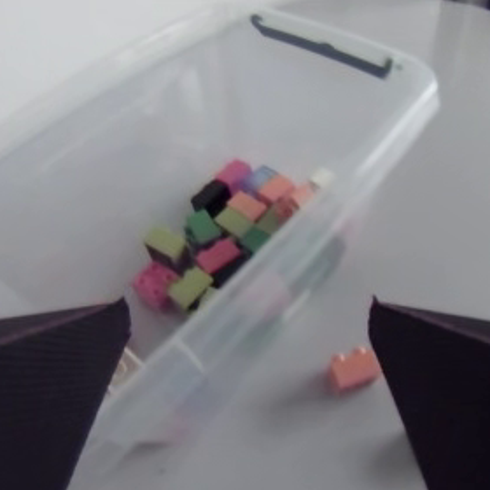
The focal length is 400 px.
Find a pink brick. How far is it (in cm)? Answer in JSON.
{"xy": [223, 252], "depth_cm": 30.9}
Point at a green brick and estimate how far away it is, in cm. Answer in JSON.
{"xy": [231, 219], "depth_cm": 32.9}
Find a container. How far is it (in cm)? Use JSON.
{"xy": [258, 88], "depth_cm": 31.8}
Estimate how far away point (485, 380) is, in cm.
5.3
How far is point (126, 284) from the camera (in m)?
0.33
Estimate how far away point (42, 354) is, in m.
0.06
